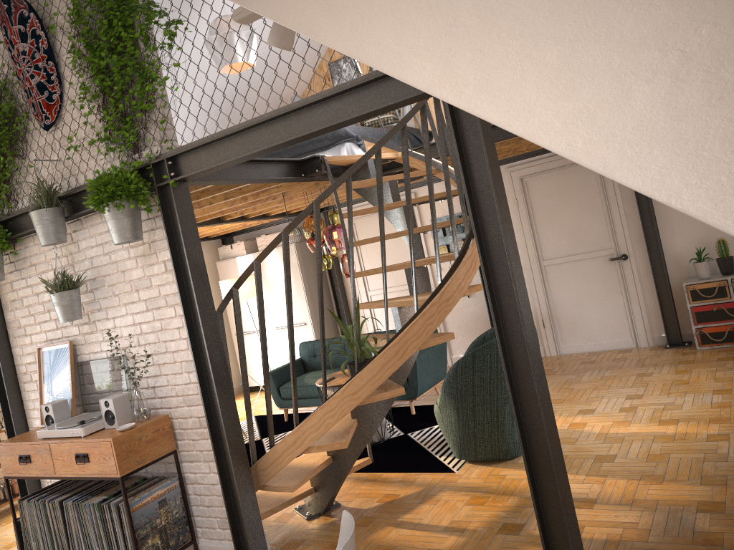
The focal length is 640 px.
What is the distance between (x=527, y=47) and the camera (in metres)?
0.84

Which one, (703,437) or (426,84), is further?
(703,437)

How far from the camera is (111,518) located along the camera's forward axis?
3798mm

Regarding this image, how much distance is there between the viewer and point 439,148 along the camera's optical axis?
5132 mm

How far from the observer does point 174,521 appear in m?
3.96

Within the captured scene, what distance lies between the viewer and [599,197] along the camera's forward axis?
710 cm

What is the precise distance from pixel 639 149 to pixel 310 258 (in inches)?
322

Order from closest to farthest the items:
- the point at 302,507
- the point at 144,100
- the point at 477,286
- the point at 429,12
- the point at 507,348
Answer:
the point at 429,12 < the point at 507,348 < the point at 144,100 < the point at 477,286 < the point at 302,507

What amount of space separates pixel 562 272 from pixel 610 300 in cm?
61

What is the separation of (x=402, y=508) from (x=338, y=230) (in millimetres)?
2581

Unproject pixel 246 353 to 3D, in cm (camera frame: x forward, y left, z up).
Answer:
(930, 176, -155)

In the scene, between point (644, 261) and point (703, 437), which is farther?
point (644, 261)

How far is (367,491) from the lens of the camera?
4602mm

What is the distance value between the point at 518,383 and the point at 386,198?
2529 mm

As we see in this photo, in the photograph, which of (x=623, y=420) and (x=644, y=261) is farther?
(x=644, y=261)

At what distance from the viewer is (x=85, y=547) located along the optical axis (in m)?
3.97

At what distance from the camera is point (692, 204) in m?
0.76

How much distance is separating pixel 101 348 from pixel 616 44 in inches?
169

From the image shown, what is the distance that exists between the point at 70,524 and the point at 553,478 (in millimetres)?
3051

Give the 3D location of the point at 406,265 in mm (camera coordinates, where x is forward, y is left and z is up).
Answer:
(4424, -277, -121)

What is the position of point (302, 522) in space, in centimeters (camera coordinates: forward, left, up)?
(431, 43, -186)

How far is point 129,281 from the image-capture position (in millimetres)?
4144

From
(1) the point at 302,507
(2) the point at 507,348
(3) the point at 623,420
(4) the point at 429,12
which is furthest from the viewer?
(3) the point at 623,420
